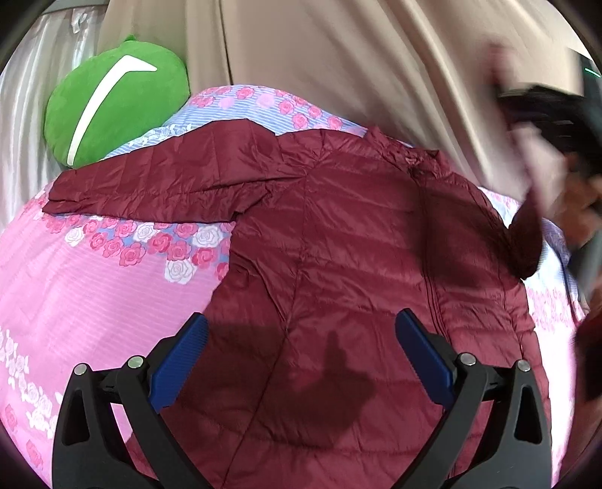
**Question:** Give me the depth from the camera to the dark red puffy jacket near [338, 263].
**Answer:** Depth: 237 mm.

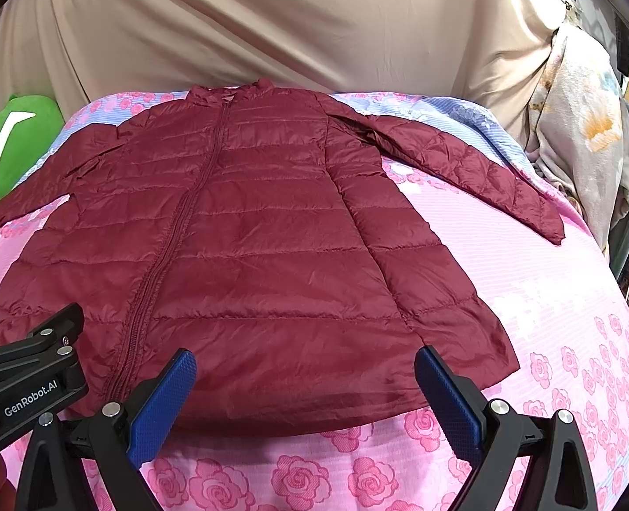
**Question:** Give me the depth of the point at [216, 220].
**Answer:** Depth: 264 mm.

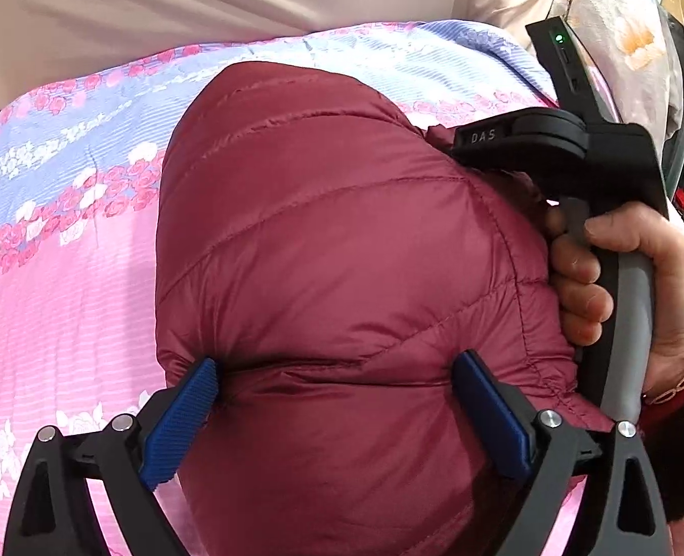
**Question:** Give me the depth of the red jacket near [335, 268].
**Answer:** Depth: 97 mm.

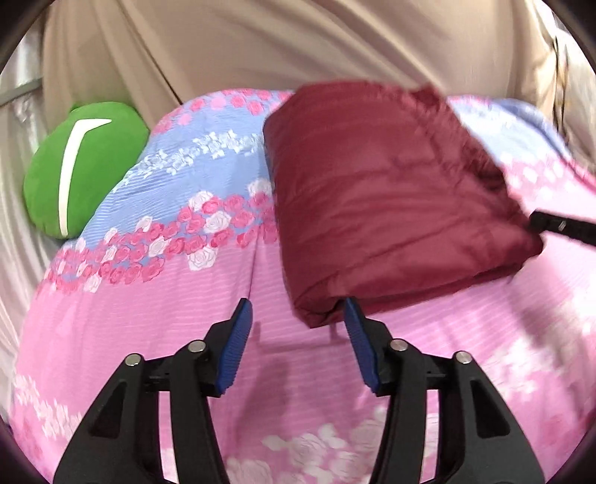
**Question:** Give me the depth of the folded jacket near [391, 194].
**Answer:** Depth: 153 mm.

